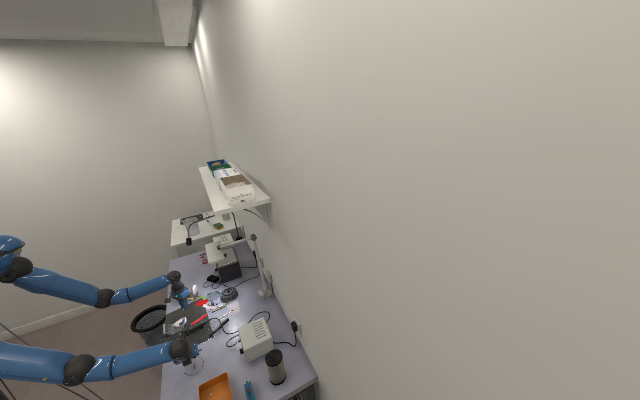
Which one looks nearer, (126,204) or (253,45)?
(253,45)

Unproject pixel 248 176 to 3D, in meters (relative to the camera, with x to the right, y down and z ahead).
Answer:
(-0.423, -0.139, 1.467)

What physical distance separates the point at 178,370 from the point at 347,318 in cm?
104.9

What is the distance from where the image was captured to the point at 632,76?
0.540 ft

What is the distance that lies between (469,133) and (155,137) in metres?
3.018

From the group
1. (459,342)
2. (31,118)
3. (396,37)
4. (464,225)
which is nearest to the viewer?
(464,225)

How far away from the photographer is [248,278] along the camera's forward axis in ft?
5.925

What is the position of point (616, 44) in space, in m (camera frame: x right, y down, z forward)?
(0.200, -0.105, 0.167)

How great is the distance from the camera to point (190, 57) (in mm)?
2514

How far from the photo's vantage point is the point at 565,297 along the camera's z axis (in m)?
0.227

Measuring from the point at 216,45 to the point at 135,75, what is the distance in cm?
156.5

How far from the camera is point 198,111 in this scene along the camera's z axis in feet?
8.799

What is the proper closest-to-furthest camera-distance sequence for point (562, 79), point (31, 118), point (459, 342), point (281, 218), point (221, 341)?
point (562, 79)
point (459, 342)
point (281, 218)
point (221, 341)
point (31, 118)

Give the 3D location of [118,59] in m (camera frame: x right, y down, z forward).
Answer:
(-1.844, -1.286, 2.268)

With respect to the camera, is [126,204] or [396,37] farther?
[126,204]

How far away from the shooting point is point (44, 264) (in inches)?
96.15

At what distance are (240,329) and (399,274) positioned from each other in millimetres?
1143

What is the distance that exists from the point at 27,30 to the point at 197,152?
1.423 metres

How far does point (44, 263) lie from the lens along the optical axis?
244.0cm

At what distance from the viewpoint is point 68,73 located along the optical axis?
2146 mm

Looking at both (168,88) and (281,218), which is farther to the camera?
(168,88)

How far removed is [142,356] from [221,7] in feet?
4.811

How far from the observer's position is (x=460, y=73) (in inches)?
10.29
